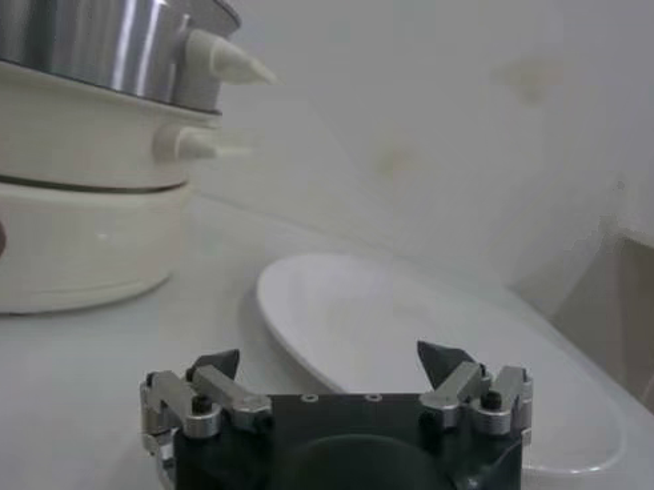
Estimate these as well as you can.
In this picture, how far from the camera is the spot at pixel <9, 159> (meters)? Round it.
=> ~0.23 meters
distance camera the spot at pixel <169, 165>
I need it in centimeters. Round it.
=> ~30 centimeters
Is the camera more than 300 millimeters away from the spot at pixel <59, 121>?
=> nope
